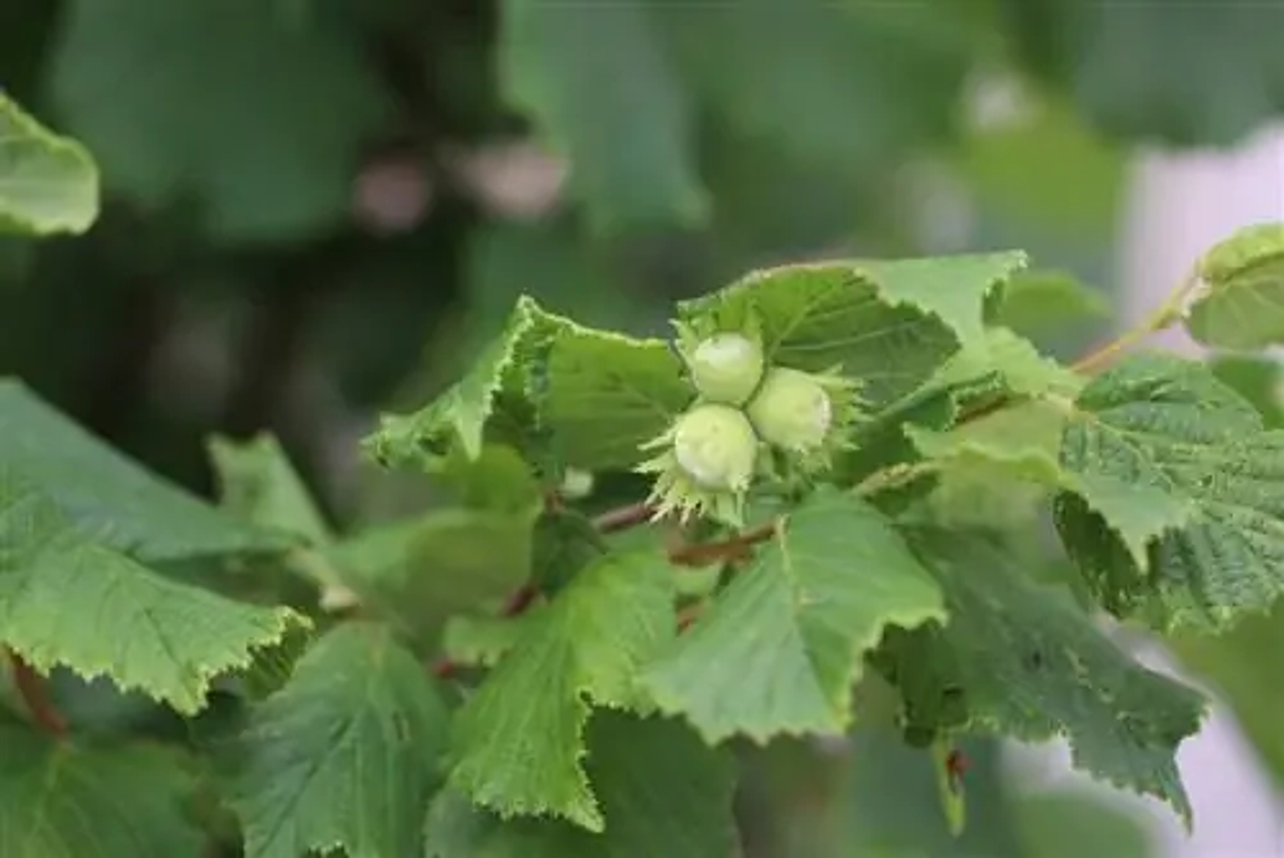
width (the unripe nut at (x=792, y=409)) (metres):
0.014
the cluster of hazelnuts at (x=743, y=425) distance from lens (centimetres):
60.2
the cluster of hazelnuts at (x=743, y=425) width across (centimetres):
3.8
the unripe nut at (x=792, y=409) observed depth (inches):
23.8
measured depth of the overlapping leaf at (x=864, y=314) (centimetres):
61.0
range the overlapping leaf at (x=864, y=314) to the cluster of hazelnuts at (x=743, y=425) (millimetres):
30
